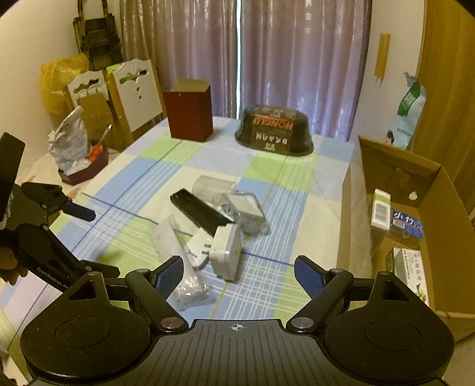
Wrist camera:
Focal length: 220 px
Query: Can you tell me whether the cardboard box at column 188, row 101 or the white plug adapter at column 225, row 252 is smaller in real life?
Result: the white plug adapter
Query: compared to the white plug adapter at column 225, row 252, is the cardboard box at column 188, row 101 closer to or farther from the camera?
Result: farther
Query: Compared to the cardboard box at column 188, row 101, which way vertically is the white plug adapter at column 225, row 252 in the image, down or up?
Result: down
